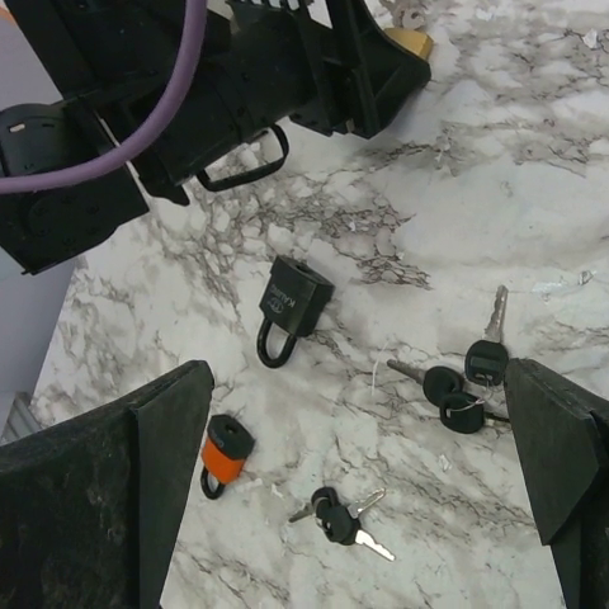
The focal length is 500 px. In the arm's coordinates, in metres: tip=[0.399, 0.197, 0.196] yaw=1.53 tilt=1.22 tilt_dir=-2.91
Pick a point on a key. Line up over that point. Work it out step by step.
Key: pixel (486, 358)
Going straight down, the gripper lands at: (544, 397)
Offset right in the image ≈ -0.031 m
Offset up in the image ≈ 0.025 m
Image right, in the arm's axes = (cos(yaw), sin(yaw)) = (cos(1.53), sin(1.53)) = (0.041, 0.999)
Image up, in the arm's axes = (-sin(yaw), cos(yaw)) = (-0.999, 0.041)
Move = offset right * image right + offset up * image up = -0.031 * (0.041, 0.999) + 0.025 * (-0.999, 0.041) = (-0.026, -0.030) m
New position = tip + move = (0.399, 0.197) + (-0.026, -0.030) = (0.373, 0.167) m
Length of the move = sqrt((-0.026)^2 + (-0.030)^2) = 0.040 m
Lined up before moving (within 0.02 m)? 0.040 >= 0.02, so no
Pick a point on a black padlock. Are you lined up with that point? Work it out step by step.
Black padlock: pixel (297, 294)
Going straight down, the gripper lands at: (544, 397)
Offset right in the image ≈ -0.174 m
Offset up in the image ≈ 0.085 m
Image right, in the arm's axes = (cos(yaw), sin(yaw)) = (cos(1.53), sin(1.53)) = (0.041, 0.999)
Image up, in the arm's axes = (-sin(yaw), cos(yaw)) = (-0.999, 0.041)
Move = offset right * image right + offset up * image up = -0.174 * (0.041, 0.999) + 0.085 * (-0.999, 0.041) = (-0.092, -0.170) m
New position = tip + move = (0.399, 0.197) + (-0.092, -0.170) = (0.307, 0.027) m
Length of the move = sqrt((-0.092)^2 + (-0.170)^2) = 0.193 m
Lined up (within 0.02 m)? 0.193 >= 0.02, so no
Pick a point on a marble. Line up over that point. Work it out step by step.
Marble: pixel (585, 159)
Going straight down, the gripper lands at: (544, 397)
Offset right in the image ≈ 0.039 m
Offset up in the image ≈ 0.139 m
Image right, in the arm's axes = (cos(yaw), sin(yaw)) = (cos(1.53), sin(1.53)) = (0.041, 0.999)
Image up, in the arm's axes = (-sin(yaw), cos(yaw)) = (-0.999, 0.041)
Move = offset right * image right + offset up * image up = 0.039 * (0.041, 0.999) + 0.139 * (-0.999, 0.041) = (-0.137, 0.045) m
New position = tip + move = (0.399, 0.197) + (-0.137, 0.045) = (0.262, 0.242) m
Length of the move = sqrt((-0.137)^2 + 0.045^2) = 0.144 m
Lined up before moving (within 0.02 m)? 0.144 >= 0.02, so no
